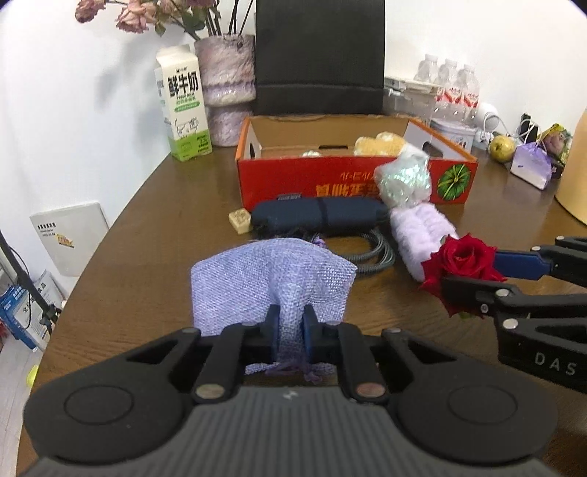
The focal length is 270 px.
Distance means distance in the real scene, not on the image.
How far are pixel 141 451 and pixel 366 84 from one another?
0.584 metres

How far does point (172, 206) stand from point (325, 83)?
1.218 ft

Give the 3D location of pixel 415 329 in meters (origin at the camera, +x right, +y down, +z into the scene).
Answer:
(0.100, 0.069, 0.198)

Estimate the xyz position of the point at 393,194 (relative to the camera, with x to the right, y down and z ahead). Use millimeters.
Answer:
(105, -52, 266)

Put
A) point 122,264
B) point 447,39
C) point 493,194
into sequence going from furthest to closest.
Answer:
point 447,39 → point 493,194 → point 122,264

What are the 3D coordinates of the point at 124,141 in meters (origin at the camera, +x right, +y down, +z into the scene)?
(-0.456, -0.283, 0.612)

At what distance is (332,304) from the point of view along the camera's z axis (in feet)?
0.547

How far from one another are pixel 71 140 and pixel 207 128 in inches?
19.87

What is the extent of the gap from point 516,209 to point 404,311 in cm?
33.1

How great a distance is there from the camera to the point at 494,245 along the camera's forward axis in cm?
27.6

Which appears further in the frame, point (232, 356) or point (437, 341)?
point (437, 341)

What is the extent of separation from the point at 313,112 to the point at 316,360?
0.517 meters

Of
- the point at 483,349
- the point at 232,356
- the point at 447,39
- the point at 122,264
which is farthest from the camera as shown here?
the point at 447,39

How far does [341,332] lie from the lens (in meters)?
0.093

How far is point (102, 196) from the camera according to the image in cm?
70.8

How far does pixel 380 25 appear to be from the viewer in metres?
0.376

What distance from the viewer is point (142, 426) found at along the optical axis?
4.1cm

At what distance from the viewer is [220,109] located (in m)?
0.493

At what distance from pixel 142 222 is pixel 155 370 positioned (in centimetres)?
32.2

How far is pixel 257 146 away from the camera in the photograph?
473 millimetres

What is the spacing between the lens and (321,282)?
6.42 inches

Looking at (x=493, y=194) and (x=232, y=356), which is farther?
(x=493, y=194)

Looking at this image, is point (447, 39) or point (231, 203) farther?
point (447, 39)
